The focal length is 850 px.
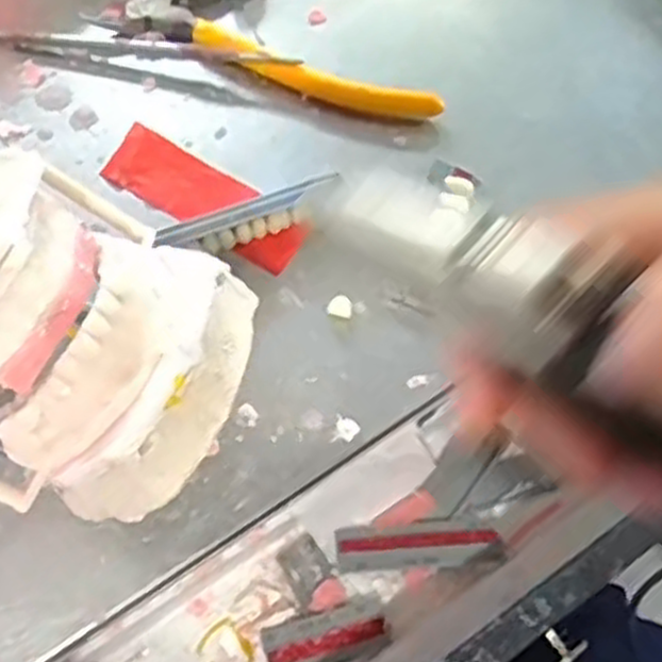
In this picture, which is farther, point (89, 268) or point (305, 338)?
point (305, 338)

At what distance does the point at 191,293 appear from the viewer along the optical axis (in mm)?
214

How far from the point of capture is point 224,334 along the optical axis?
0.212 meters

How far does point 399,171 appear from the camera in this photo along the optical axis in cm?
32.9

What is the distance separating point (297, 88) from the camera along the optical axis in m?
0.342

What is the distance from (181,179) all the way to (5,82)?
0.087 meters

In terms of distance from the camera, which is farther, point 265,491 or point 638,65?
point 638,65

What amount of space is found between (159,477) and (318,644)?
244 millimetres

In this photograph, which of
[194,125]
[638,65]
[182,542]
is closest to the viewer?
[182,542]

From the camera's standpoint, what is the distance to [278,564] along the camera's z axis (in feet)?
1.425

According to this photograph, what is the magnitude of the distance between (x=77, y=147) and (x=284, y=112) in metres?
0.084

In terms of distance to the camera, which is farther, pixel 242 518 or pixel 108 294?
pixel 242 518

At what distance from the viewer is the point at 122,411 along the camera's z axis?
0.204 meters

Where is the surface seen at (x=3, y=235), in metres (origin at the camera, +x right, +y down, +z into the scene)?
(-0.071, -0.021, 0.181)

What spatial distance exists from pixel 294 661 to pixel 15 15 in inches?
12.63

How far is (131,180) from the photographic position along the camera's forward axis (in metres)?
0.321

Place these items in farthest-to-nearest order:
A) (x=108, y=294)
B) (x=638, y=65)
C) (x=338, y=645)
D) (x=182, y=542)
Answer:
1. (x=338, y=645)
2. (x=638, y=65)
3. (x=182, y=542)
4. (x=108, y=294)

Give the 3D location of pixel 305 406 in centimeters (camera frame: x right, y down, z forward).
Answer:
(-0.9, 2.6, 29.2)

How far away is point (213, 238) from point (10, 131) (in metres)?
0.098

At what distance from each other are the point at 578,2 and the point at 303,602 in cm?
31.2

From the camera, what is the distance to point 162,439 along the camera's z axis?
0.203 metres

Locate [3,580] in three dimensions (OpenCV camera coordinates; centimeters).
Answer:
(-10.3, 7.9, 26.3)

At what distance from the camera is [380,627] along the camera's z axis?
421mm
